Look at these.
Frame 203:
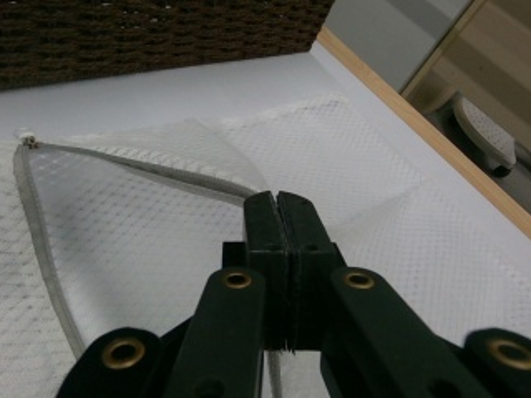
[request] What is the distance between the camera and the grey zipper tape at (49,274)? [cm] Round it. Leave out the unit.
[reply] 18
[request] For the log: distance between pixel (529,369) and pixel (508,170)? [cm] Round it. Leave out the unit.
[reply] 192
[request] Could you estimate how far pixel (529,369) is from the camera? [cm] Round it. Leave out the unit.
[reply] 5
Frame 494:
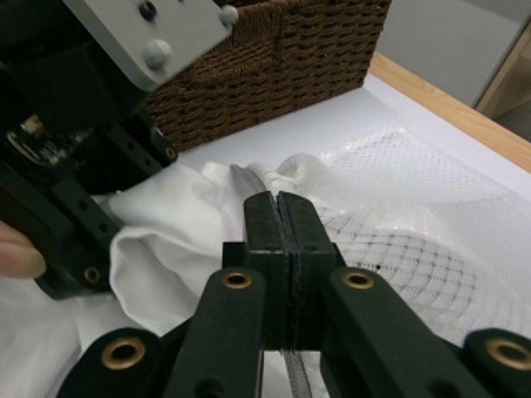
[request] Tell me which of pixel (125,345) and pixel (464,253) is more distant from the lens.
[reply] pixel (464,253)
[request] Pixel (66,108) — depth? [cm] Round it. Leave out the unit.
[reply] 8
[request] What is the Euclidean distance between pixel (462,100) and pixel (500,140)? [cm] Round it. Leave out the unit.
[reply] 113
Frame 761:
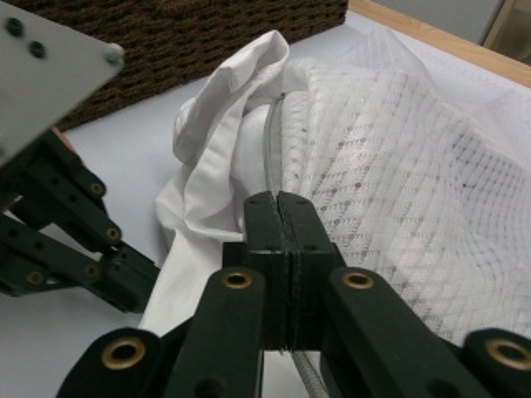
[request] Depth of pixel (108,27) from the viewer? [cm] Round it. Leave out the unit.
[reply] 26
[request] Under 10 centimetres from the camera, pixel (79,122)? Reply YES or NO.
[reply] NO
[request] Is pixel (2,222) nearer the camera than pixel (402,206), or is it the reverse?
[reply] pixel (2,222)
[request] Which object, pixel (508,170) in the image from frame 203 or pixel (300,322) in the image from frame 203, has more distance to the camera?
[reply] pixel (508,170) in the image from frame 203
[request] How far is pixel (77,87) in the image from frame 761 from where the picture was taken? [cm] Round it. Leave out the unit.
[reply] 10
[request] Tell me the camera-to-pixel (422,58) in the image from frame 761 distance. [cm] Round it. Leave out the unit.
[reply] 37
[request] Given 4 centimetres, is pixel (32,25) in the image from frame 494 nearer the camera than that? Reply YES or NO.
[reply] NO
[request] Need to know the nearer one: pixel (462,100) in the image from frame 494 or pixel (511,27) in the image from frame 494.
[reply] pixel (511,27) in the image from frame 494
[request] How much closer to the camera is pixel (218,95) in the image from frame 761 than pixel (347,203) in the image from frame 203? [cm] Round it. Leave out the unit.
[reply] 12
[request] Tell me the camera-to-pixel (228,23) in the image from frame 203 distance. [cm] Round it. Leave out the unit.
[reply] 32
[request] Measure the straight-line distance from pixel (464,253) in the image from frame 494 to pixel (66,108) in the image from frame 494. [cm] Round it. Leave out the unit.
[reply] 29
